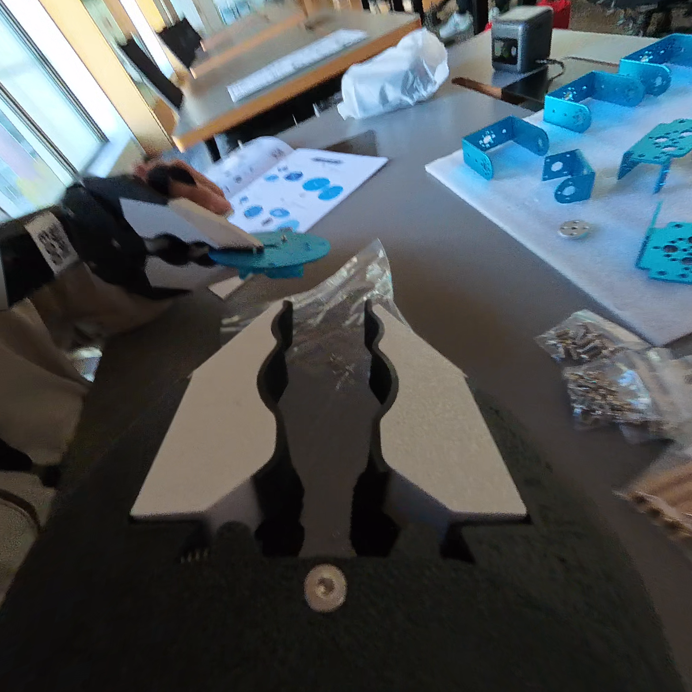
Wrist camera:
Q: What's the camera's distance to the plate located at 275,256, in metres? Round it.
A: around 0.22 metres
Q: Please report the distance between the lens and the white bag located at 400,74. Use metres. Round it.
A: around 0.54 metres
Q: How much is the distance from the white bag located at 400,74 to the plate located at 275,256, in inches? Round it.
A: around 19 inches
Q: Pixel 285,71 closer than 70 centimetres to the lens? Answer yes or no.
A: no
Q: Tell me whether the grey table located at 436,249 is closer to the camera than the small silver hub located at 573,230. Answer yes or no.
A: no
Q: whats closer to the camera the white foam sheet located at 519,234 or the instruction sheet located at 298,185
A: the white foam sheet
